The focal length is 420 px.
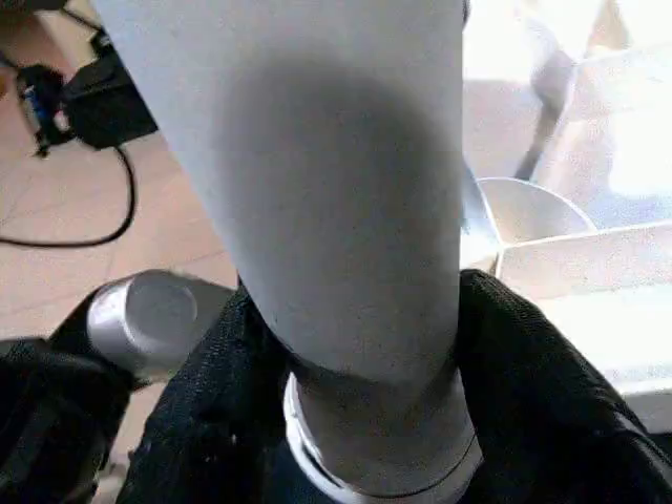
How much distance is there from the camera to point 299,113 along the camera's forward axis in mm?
53

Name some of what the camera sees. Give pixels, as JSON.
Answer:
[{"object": "tube", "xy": [336, 211]}]

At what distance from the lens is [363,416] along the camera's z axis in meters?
0.095

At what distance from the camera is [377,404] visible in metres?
0.092
